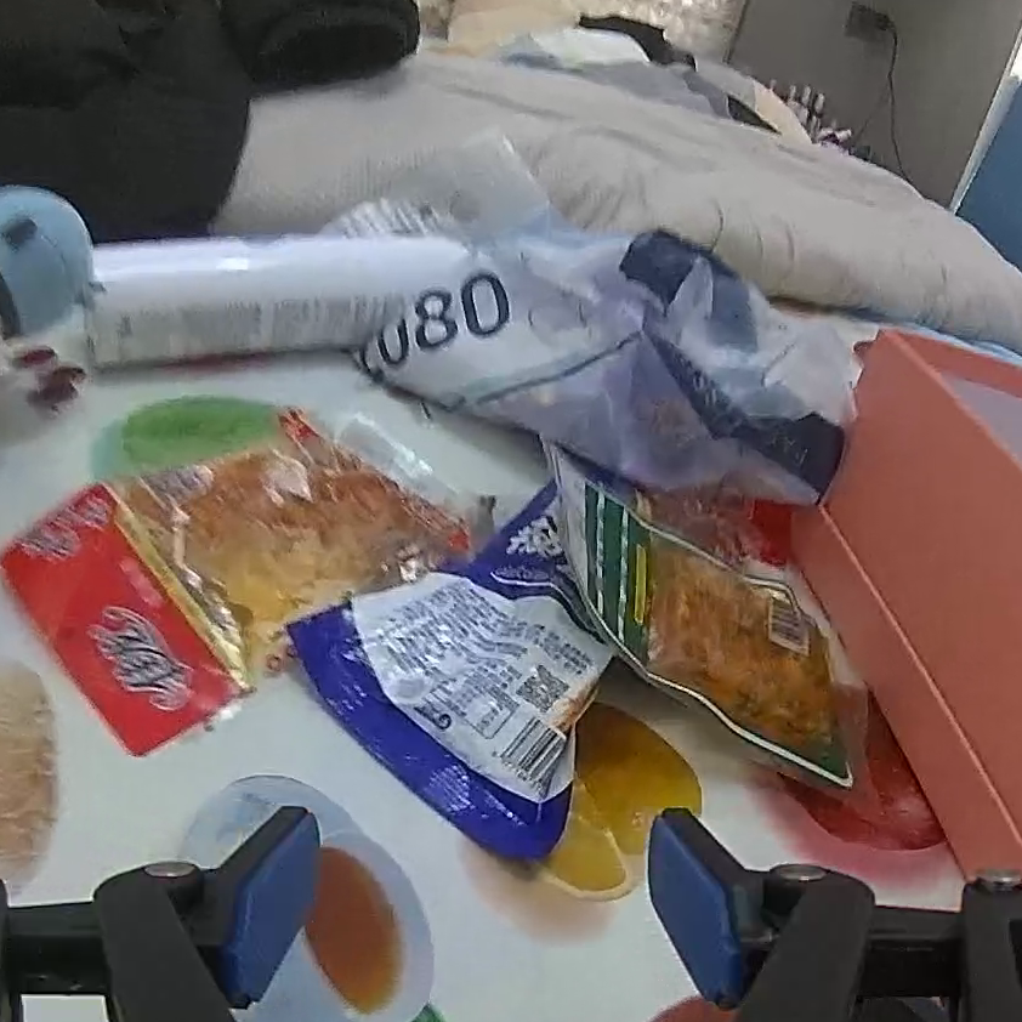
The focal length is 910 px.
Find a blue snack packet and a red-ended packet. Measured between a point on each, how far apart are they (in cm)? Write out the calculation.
Blue snack packet: pixel (464, 673), depth ~ 28.8 cm
Red-ended packet: pixel (79, 580), depth ~ 28.3 cm
Gap in the image plane ~ 13.3 cm
Depth gap = 28.8 - 28.3 = 0.5 cm
Distance = sqrt(gap in the image plane**2 + depth gap**2) = sqrt(13.3**2 + 0.5**2) = 13.3 cm
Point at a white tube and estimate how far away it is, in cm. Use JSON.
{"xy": [194, 295], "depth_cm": 38.9}
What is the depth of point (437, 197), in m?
0.517
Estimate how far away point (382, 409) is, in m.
0.425
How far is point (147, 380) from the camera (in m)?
0.403
